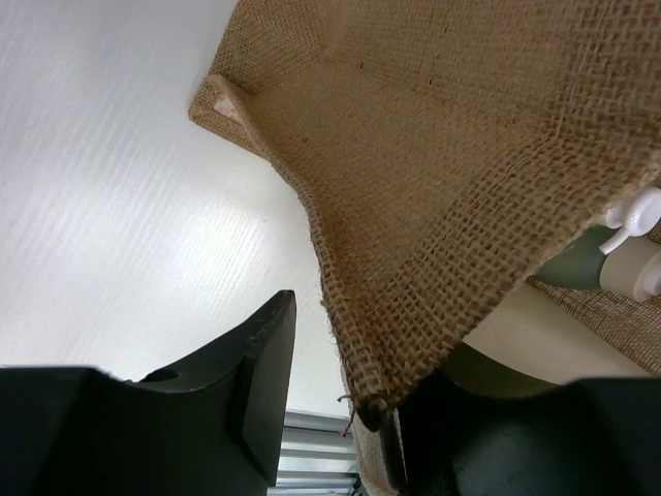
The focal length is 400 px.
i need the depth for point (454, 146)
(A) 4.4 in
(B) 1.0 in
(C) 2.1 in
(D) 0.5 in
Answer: (A) 4.4 in
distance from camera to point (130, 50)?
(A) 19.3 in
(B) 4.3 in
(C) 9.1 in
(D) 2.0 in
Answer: (C) 9.1 in
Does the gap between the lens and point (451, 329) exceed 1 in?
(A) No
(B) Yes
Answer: (B) Yes
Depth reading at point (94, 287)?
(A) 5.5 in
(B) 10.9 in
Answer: (B) 10.9 in
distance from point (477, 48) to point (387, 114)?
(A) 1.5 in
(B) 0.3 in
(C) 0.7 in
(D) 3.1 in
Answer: (A) 1.5 in
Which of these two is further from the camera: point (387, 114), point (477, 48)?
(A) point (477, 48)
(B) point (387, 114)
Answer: (B) point (387, 114)
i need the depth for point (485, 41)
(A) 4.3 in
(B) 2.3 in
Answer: (A) 4.3 in
